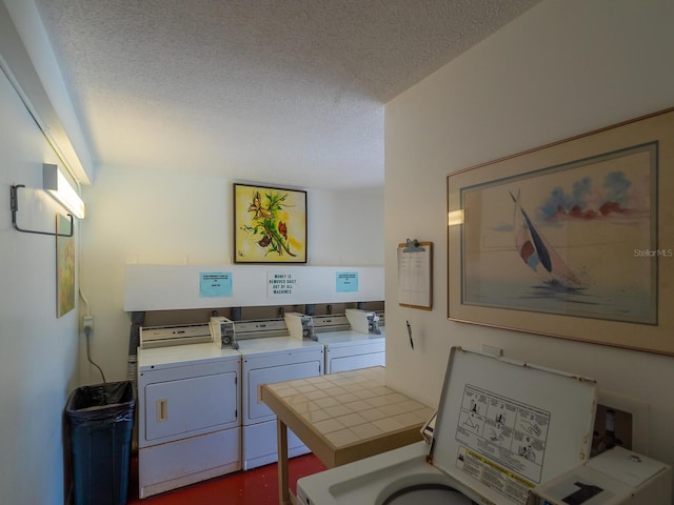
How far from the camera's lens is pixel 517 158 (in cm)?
128

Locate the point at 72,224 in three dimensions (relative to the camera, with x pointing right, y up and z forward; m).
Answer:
(-1.83, 0.19, 2.50)

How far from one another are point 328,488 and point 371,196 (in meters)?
3.66

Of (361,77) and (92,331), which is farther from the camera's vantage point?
(92,331)

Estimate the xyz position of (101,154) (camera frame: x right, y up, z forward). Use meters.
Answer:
(-1.82, 0.76, 2.79)

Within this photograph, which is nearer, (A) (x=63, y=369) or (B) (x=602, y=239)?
(B) (x=602, y=239)

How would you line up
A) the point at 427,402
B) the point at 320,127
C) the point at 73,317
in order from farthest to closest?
the point at 73,317 > the point at 320,127 > the point at 427,402

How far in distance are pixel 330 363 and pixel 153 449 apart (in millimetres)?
1412

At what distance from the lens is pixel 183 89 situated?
1.79 m

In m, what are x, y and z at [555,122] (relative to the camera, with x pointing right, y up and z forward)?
(0.71, 0.42, 1.17)

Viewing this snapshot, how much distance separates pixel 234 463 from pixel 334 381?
1397mm

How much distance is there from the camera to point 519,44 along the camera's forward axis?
128 centimetres

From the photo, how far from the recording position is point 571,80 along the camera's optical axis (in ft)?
3.69

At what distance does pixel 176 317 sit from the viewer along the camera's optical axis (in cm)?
328

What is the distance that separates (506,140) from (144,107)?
6.01 ft

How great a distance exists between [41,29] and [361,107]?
139 centimetres

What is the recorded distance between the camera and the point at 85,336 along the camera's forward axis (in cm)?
298

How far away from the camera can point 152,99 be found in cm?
188

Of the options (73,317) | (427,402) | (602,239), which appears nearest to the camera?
(602,239)

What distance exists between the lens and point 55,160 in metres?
2.03

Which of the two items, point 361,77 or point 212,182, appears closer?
point 361,77

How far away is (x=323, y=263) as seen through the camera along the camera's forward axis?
4.06 m

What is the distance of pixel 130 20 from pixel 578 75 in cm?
151
